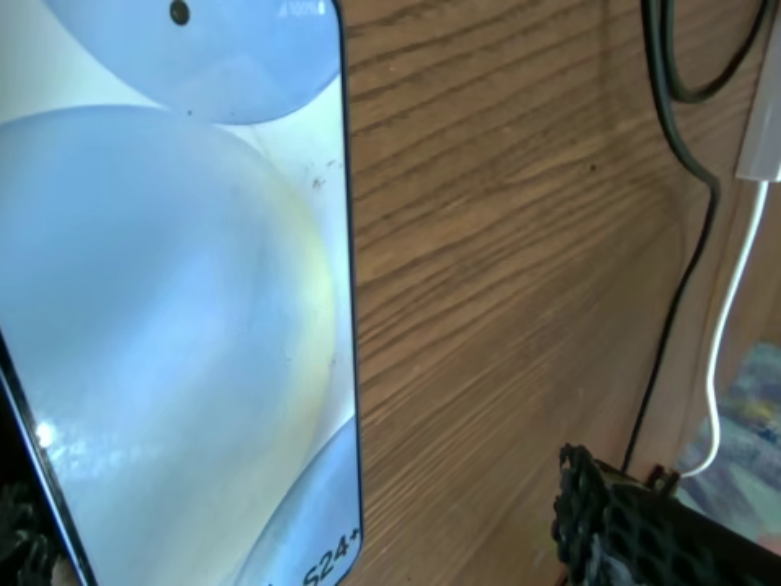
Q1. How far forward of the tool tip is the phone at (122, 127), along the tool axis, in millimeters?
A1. 9 millimeters forward.

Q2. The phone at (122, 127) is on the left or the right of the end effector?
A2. Left, I think.

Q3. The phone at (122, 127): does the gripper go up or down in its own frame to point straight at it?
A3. Move up.

